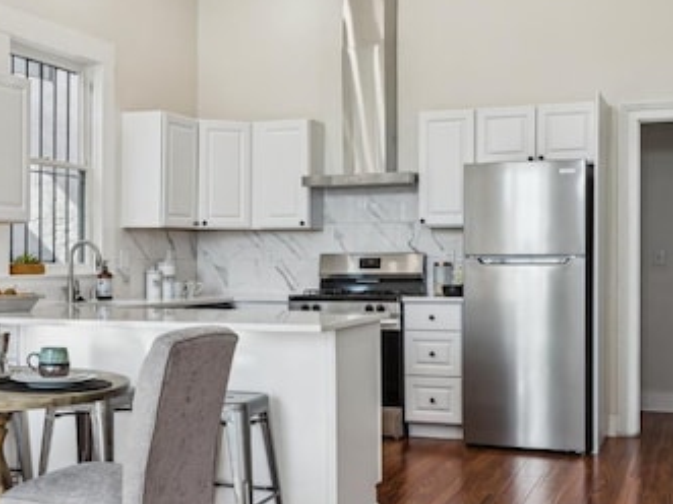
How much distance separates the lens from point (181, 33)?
7440mm

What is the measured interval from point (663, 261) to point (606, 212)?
4.56 ft

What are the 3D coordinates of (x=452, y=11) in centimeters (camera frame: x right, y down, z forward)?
(78, -164, 702)

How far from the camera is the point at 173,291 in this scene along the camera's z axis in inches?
264

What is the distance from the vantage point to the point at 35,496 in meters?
2.89

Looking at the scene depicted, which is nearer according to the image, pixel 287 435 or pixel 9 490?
pixel 9 490

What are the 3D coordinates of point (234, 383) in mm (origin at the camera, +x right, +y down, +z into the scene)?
(-423, 545, 4194)

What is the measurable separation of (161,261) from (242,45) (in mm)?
1744

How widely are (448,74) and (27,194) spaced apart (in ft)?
10.2

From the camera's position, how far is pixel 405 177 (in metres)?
6.75

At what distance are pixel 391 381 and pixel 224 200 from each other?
5.73ft

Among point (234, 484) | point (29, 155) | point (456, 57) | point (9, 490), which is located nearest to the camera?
point (9, 490)

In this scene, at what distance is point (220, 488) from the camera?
422cm

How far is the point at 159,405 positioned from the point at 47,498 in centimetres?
46

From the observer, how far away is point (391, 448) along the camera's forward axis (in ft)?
20.1

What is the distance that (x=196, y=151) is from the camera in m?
7.01

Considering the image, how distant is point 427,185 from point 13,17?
2776 millimetres

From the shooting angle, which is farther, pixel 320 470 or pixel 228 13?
pixel 228 13

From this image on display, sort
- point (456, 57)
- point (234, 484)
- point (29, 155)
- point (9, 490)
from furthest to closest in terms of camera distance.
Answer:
1. point (456, 57)
2. point (29, 155)
3. point (234, 484)
4. point (9, 490)

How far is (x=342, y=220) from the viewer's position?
7.27 meters

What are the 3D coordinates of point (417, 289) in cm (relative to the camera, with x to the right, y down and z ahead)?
(55, 26, 696)

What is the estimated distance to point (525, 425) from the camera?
6.08m

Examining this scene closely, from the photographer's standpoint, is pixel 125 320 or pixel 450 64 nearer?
pixel 125 320
